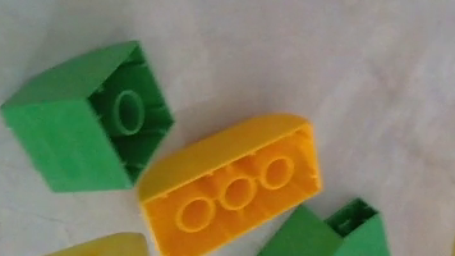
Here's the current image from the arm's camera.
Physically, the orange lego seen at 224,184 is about 0.063 m in length.
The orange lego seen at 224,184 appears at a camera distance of 0.169 m.
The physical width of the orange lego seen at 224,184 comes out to 0.036 m.
